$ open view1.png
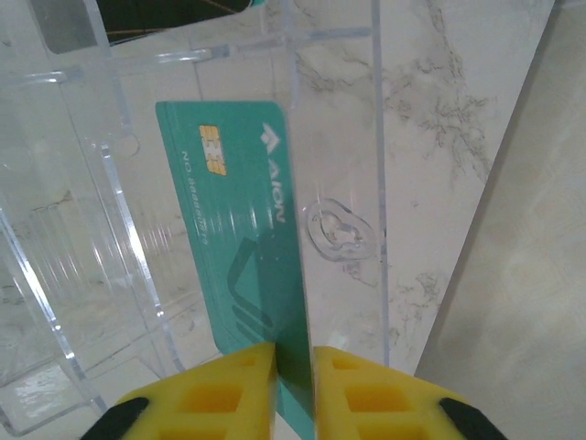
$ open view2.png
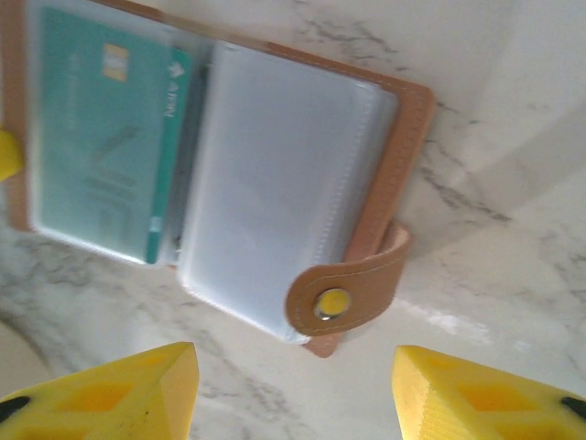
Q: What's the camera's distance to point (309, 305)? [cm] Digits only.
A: 9.6
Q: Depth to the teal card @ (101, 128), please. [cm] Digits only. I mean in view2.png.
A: 13.4
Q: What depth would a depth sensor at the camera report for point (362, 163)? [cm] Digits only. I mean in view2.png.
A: 10.9
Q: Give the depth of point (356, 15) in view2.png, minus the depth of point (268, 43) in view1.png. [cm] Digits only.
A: -5.7
